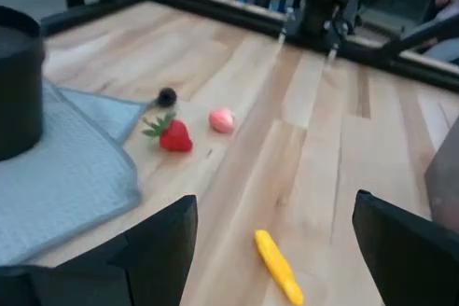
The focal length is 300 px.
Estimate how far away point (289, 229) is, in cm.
27.4
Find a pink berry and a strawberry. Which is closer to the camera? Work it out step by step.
Pink berry: pixel (220, 119), depth ≈ 35.7 cm
Strawberry: pixel (175, 135), depth ≈ 30.8 cm
Comparison: 30.8 < 35.7
Answer: strawberry
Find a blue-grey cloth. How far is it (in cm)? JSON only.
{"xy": [46, 188], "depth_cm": 24.9}
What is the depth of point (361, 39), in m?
0.684
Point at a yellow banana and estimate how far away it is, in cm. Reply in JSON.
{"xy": [278, 266], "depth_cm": 23.4}
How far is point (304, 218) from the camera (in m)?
0.288
